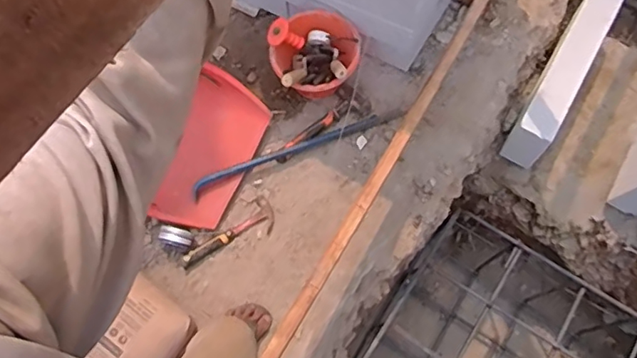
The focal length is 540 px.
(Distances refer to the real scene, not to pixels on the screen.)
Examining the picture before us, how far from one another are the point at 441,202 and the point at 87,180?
1.37 m

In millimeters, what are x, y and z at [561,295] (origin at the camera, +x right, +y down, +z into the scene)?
(929, 446, 2072)

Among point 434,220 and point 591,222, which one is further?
point 591,222

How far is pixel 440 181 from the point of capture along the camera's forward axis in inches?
62.29

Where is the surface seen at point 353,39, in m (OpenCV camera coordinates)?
(0.099, -0.391, 1.518)

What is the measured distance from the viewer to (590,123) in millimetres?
1816

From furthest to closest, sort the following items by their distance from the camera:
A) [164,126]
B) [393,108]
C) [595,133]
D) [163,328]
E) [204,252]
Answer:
1. [595,133]
2. [393,108]
3. [204,252]
4. [163,328]
5. [164,126]

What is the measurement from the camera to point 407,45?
154.9 cm

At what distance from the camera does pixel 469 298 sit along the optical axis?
2247 millimetres

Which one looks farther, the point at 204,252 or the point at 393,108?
the point at 393,108

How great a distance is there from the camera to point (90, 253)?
0.32m

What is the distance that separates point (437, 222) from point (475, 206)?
0.46m

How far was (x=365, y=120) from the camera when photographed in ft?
5.19

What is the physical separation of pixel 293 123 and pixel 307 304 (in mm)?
625

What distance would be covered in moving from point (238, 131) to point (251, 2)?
0.49 meters

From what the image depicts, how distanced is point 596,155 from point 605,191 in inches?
4.89

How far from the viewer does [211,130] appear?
155.3 cm

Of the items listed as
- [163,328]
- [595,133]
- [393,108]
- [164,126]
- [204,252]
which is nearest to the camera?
[164,126]

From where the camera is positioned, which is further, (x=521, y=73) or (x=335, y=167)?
(x=521, y=73)

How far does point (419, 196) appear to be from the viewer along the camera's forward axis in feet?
5.06

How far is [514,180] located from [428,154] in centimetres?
39.3

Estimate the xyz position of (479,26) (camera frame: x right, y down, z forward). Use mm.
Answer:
(501, -476, 1685)

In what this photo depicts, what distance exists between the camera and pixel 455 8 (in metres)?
1.71
